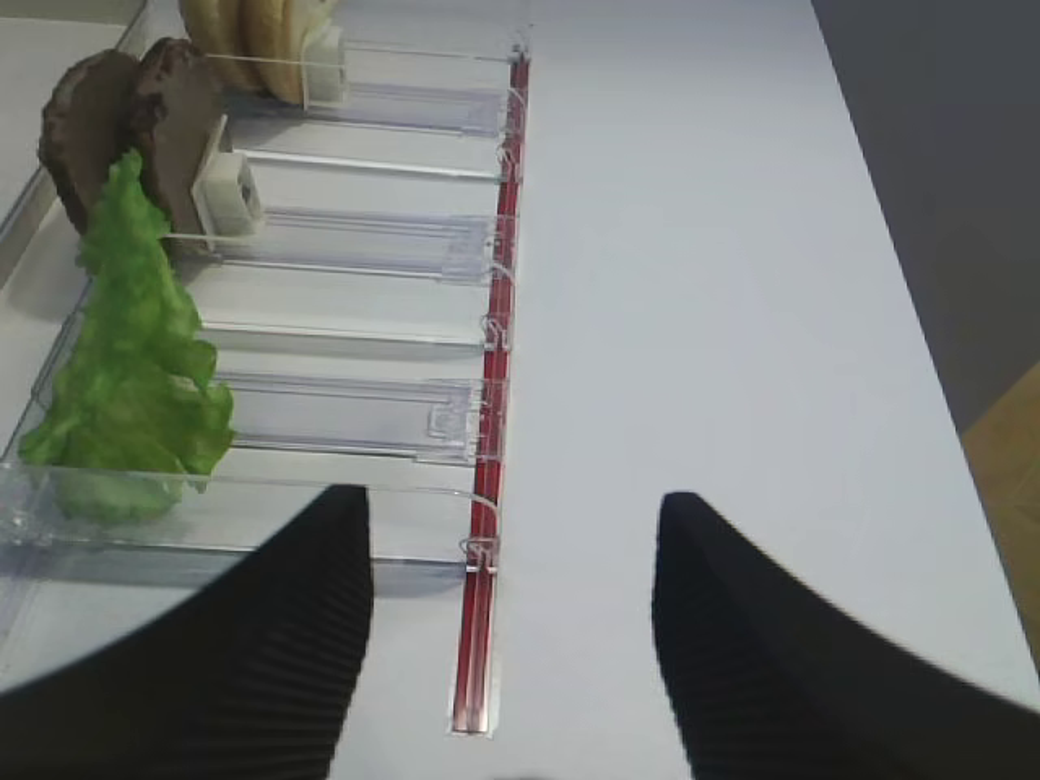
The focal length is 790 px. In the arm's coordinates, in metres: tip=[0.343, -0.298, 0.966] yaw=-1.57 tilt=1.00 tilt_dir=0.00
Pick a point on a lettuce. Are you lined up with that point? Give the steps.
Lettuce: at (129, 366)
Going straight down, the gripper lands at: (515, 746)
Error right in the image ≈ -0.130 m
Error up in the image ≈ 0.104 m
Image right, in the arm's axes = (cos(yaw), sin(yaw)) = (cos(-1.57), sin(-1.57)) = (0.001, -1.000)
Image up, in the arm's axes = (-sin(yaw), cos(yaw)) = (1.000, 0.001)
Move = error right × image right + error up × image up = -0.130 × (0.001, -1.000) + 0.104 × (1.000, 0.001) = (0.104, 0.130) m
Target = tip + move = (0.343, -0.298) + (0.104, 0.130) = (0.447, -0.168) m
Distance to move = √(0.104² + 0.130²) = 0.166 m
Lined up (within 0.02 m)? 0.166 ≥ 0.02, so no
